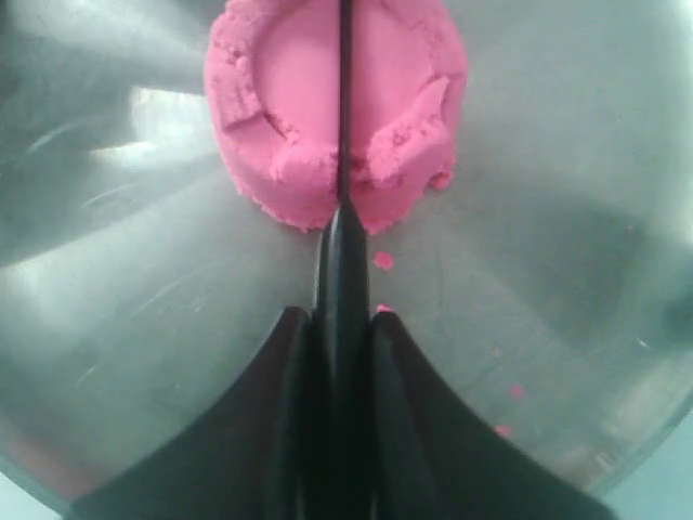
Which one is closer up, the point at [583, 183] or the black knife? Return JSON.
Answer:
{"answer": "black knife"}
